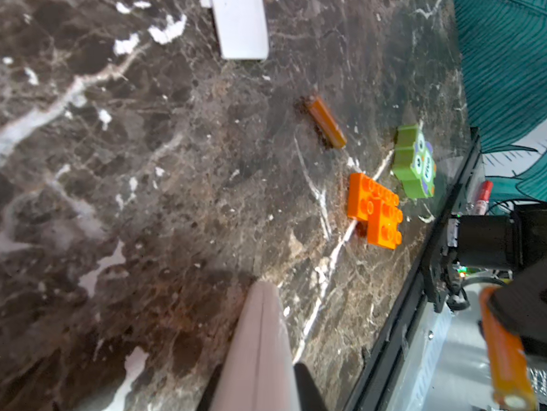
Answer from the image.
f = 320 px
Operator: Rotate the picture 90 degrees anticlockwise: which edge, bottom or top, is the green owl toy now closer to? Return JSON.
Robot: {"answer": "top"}
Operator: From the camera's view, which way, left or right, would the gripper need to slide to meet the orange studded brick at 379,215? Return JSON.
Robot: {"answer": "right"}
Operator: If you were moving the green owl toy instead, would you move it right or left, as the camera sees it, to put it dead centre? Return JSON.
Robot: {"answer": "left"}
